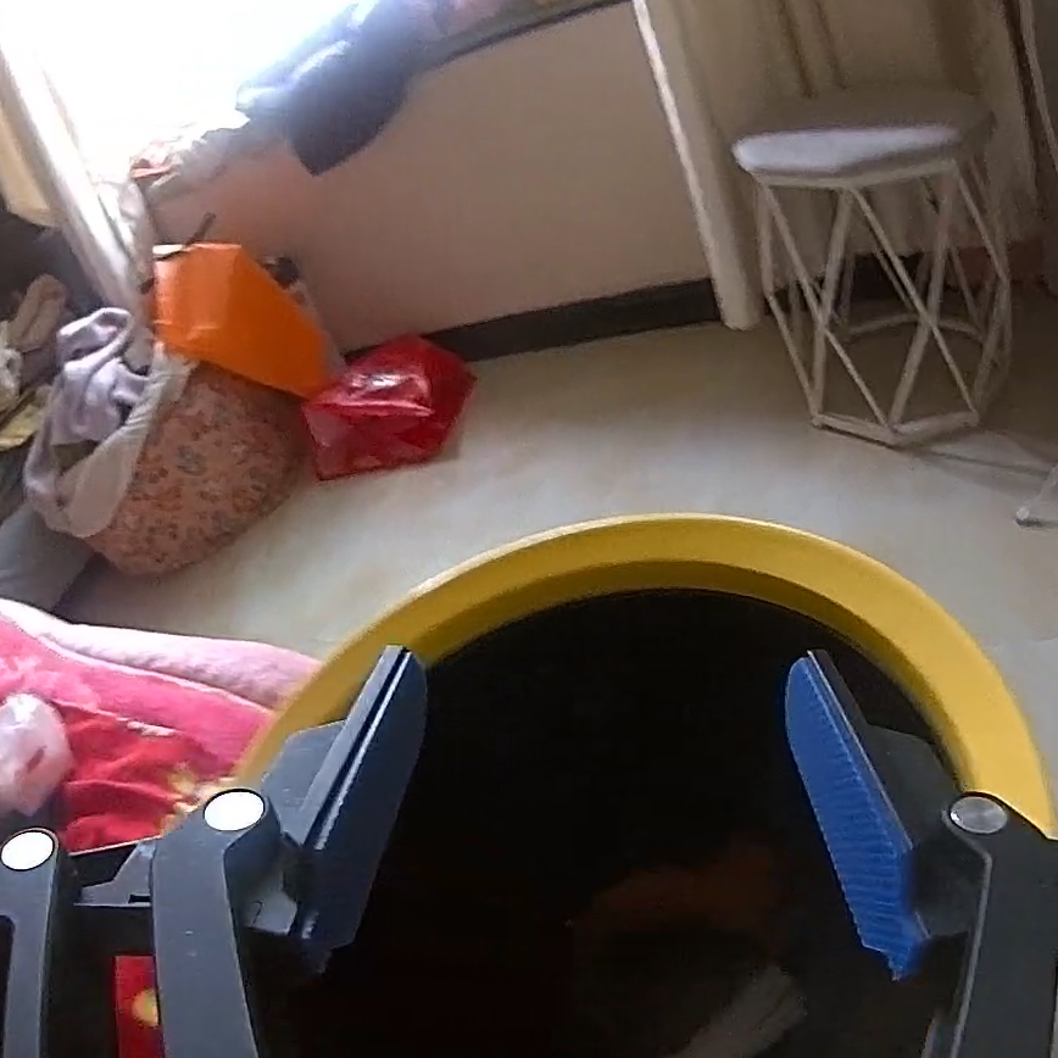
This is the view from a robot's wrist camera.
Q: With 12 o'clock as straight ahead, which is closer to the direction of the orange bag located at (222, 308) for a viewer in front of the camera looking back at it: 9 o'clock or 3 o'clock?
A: 3 o'clock.
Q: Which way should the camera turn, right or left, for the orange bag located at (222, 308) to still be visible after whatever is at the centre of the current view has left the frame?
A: Left.
